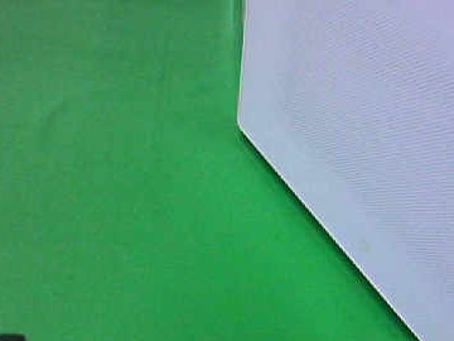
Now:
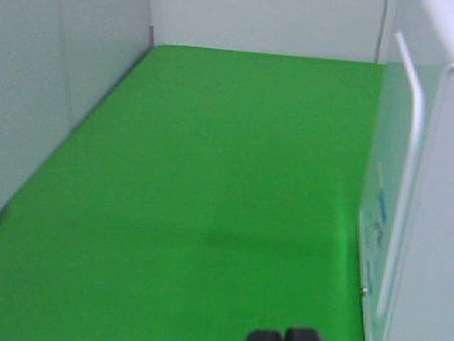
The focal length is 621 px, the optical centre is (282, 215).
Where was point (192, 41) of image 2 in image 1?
out of view
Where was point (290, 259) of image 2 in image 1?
[186, 9]
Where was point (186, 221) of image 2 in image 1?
out of view
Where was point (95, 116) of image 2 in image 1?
out of view
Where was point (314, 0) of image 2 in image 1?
out of view
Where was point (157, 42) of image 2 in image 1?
out of view
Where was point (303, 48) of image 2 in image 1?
out of view
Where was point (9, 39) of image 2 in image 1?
out of view
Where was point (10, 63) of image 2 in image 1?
out of view
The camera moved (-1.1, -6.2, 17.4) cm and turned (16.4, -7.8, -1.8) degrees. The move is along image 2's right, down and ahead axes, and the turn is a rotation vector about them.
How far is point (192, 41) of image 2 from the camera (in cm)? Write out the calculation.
In image 1: out of view, so can't triangulate
Depth ≈ 93.0 cm
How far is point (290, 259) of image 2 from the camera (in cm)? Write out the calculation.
In image 1: (186, 9)
Lens distortion: small
Corrected for the turn = (186, 9) rotated by (-16.4, 7.8, 1.8) degrees = (278, 194)
Disparity in y = 194 − 259 = -65 px
Pixels from centre = 194 − 215 = -21 px
Depth = (focal length × move down − pixels from centre × move ahead) / disparity = (621 × (-6.2) − (-21) × 17.4) / (-65) = (-3850.2 − (-365.4)) / (-65) = -3484.8 / (-65) = 53.6 cm
